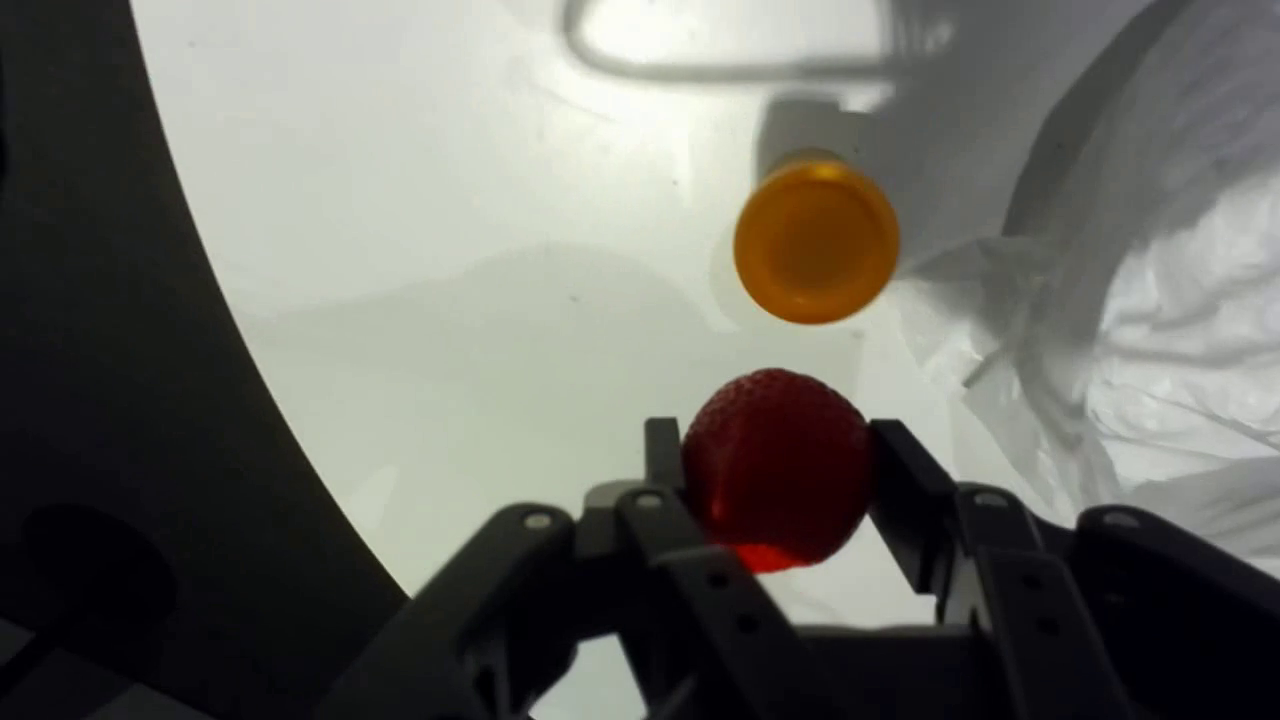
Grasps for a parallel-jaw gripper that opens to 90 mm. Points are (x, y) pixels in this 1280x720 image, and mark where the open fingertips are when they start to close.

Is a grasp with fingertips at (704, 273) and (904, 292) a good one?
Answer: Yes

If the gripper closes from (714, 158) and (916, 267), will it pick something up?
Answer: Yes

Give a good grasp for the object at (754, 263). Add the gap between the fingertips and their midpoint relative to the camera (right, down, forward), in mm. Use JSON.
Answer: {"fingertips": [[708, 230], [923, 205]], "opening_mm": 72, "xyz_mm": [58, -49, 250]}

